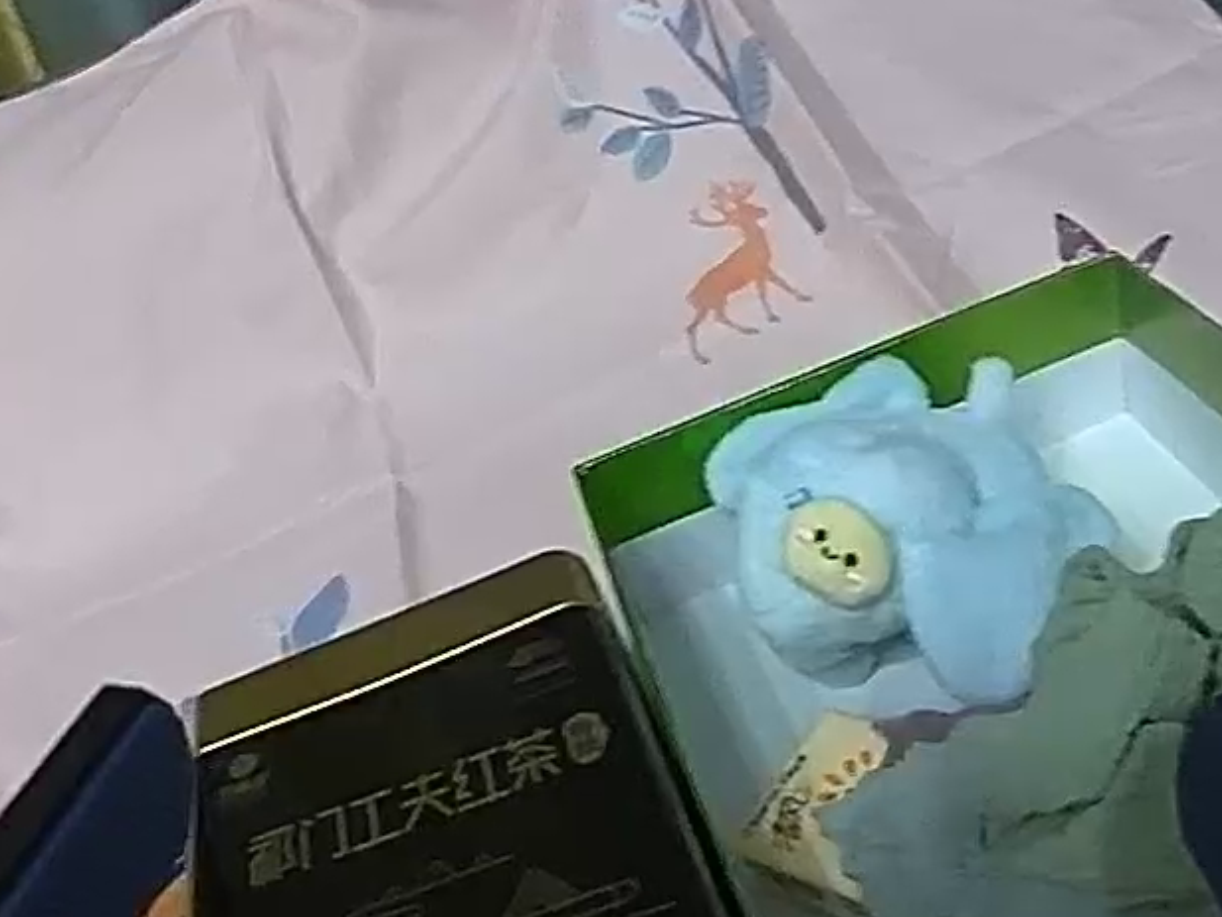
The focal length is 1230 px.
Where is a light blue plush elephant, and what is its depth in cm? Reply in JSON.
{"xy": [884, 513], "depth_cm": 31.3}
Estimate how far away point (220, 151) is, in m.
0.572
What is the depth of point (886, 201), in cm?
50.6
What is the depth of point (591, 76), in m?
0.569
